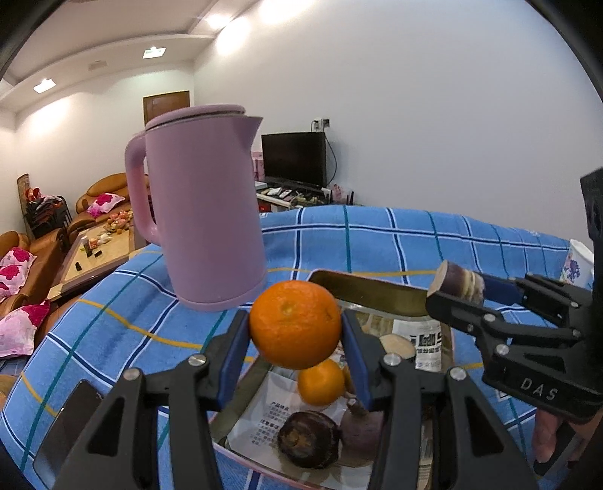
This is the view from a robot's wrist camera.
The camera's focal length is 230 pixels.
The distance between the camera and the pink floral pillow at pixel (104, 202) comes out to 224.1 cm.
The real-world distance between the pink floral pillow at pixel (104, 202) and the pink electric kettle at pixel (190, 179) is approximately 326.4 cm.
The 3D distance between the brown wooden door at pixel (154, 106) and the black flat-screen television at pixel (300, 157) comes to 321.9 cm.
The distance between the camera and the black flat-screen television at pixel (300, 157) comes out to 174.3 cm.
